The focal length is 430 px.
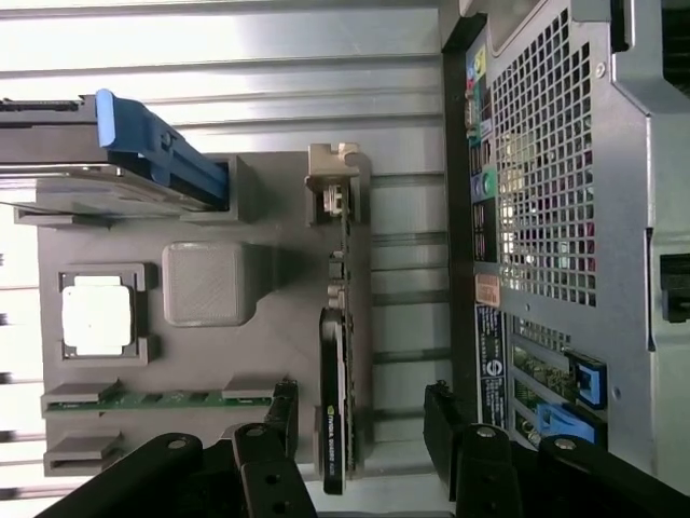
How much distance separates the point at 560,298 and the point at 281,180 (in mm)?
180

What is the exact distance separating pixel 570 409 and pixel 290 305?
6.88 inches

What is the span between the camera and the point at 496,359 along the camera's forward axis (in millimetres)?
271

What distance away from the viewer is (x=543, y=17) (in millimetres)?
169

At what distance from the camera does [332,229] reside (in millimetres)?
280

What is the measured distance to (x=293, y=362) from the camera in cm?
28.3

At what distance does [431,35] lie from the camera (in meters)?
0.279

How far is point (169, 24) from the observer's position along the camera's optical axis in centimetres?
27.6

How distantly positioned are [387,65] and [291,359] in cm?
20.6

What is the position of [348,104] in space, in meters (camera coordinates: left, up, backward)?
(-0.003, 0.106, -0.281)

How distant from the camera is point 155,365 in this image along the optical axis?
276 mm

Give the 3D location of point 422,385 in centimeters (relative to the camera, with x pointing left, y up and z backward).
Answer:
(-5.3, -8.4, -29.1)

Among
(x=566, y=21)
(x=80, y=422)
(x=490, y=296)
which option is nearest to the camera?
(x=566, y=21)

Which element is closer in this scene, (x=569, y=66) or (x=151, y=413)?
(x=569, y=66)

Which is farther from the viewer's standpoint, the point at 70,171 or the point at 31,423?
the point at 31,423

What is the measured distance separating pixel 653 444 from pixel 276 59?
0.278 metres

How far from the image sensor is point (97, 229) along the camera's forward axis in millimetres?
270

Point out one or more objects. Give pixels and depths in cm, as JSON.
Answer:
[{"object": "gpu", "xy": [335, 432], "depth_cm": 20.6}]
